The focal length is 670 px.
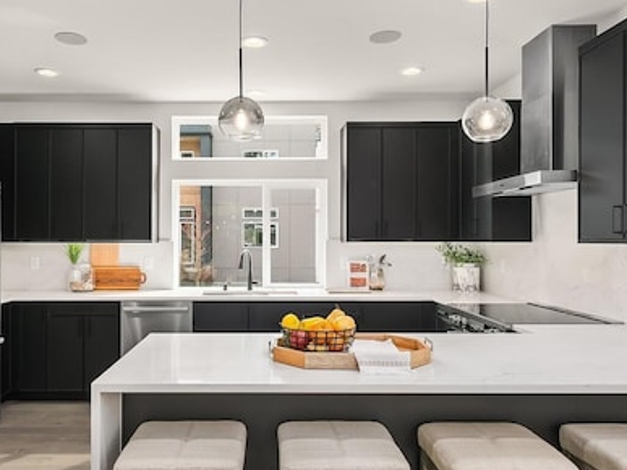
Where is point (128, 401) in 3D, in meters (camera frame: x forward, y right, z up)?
(2.42, -0.69, -0.62)

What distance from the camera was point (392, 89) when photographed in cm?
556

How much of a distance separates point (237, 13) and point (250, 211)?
260cm

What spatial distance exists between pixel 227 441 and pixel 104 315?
348cm

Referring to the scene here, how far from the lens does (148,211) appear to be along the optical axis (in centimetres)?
557

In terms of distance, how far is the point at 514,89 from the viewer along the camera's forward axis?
5.35 m

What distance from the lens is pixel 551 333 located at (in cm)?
328

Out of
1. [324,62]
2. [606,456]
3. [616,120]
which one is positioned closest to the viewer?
[606,456]

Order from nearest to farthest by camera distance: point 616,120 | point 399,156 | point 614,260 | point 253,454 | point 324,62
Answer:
point 253,454
point 616,120
point 614,260
point 324,62
point 399,156

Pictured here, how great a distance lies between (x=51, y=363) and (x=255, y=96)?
2.77 m

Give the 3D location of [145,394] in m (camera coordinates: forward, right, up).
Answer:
(2.43, -0.63, -0.60)

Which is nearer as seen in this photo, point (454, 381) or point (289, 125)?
point (454, 381)

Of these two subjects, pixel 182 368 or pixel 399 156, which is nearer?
pixel 182 368

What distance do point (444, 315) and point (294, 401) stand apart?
266 cm

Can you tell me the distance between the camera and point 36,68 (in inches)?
188

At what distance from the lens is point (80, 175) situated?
5522 mm

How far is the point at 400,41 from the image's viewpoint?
427cm

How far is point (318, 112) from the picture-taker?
6.01 m

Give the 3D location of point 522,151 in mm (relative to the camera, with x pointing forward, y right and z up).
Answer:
(4285, 1303, 517)

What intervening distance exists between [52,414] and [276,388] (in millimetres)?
3539

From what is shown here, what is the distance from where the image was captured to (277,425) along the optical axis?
2403mm

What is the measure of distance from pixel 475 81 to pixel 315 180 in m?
1.58

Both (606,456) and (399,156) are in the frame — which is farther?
(399,156)
